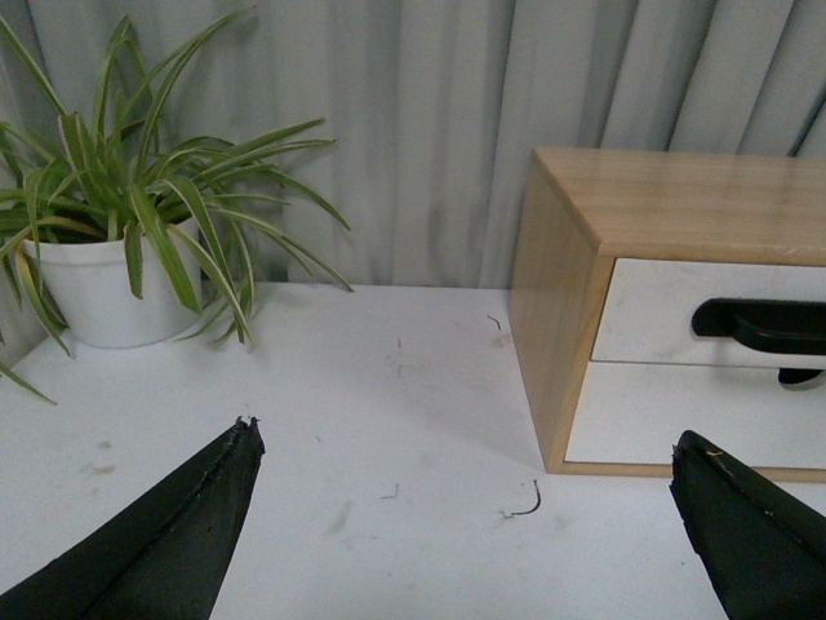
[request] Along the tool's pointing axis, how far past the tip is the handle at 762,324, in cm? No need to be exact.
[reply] 20 centimetres
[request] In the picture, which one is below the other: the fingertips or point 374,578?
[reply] point 374,578
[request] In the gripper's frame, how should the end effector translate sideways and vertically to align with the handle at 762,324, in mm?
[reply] right: 216 millimetres, then down: 99 millimetres
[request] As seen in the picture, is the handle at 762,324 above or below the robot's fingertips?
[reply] above
